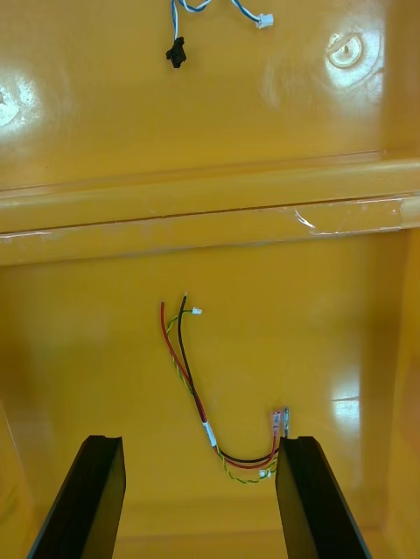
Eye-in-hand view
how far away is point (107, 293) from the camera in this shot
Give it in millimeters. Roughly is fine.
Somewhere near 237 mm.
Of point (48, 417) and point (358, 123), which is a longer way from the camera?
That would be point (48, 417).
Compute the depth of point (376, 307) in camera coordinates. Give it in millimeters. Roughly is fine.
The depth is 238 mm.
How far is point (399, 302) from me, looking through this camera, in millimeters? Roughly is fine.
That's 236 mm.
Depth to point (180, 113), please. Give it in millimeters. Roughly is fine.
I'd say 202 mm.
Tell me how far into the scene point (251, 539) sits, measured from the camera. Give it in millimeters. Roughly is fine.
Its depth is about 299 mm.
